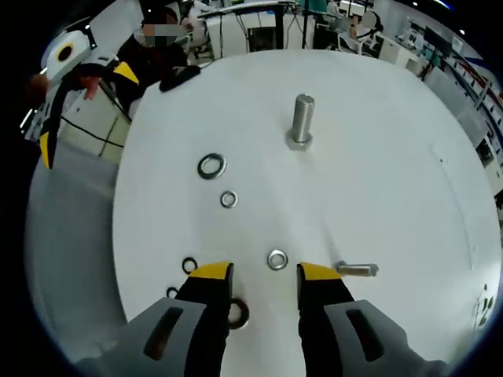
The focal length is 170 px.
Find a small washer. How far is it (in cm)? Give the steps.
Location: (277, 260)
Endpoints: (267, 259), (288, 259)
Span in pixels = 288 − 267 = 21 px
True span ≈ 1.9 cm
Depth = focal length × true span / span in pixels = 170 × 1.9 / 21 = 15.4 cm
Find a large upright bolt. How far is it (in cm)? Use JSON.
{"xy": [302, 120], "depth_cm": 15.7}
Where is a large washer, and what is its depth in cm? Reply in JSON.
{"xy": [235, 312], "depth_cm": 12.5}
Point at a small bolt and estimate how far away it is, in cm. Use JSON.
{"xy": [358, 269], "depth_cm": 9.7}
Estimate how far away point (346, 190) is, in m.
0.17
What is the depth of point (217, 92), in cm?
26.3
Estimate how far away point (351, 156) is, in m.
0.19
